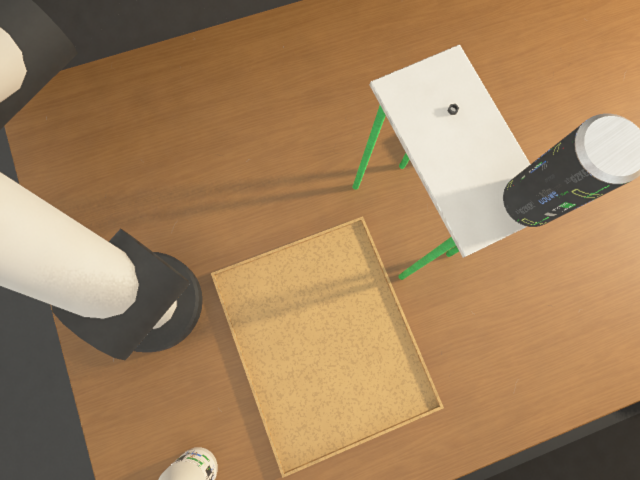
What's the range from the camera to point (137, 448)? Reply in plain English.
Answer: Along the camera's viewing axis, point (137, 448) is 68 centimeters out.
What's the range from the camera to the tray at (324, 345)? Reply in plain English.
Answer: Along the camera's viewing axis, the tray at (324, 345) is 72 centimeters out.
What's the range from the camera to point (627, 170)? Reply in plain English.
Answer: Along the camera's viewing axis, point (627, 170) is 34 centimeters out.
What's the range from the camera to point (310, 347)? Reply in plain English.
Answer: Along the camera's viewing axis, point (310, 347) is 71 centimeters out.
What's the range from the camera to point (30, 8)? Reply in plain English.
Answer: Along the camera's viewing axis, point (30, 8) is 47 centimeters out.
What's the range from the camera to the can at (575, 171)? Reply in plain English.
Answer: Along the camera's viewing axis, the can at (575, 171) is 35 centimeters out.
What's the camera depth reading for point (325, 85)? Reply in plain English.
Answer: From the lens, point (325, 85) is about 81 centimeters away.
